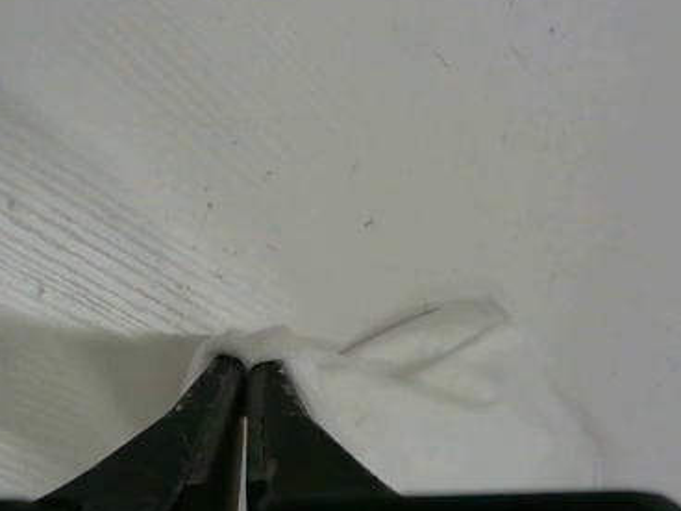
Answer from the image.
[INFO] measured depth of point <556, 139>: 40.0 cm.
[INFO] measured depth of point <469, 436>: 31.8 cm.
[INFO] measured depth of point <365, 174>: 29.4 cm.
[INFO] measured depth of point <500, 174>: 36.2 cm.
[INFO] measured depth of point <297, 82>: 26.7 cm.
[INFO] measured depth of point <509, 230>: 37.0 cm.
